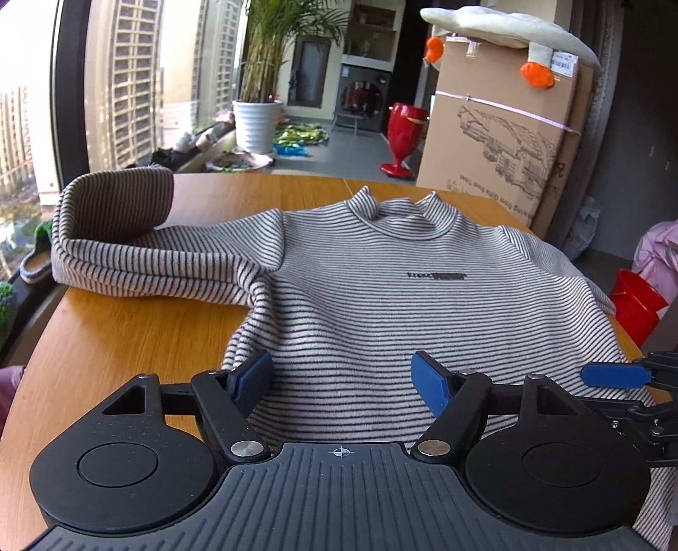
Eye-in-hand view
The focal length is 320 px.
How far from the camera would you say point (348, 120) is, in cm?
336.4
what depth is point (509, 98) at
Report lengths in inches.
25.5
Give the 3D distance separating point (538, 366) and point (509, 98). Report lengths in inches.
30.6
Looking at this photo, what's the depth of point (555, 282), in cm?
25.9
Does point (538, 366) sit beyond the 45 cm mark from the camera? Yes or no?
no
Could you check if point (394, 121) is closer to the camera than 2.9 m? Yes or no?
yes
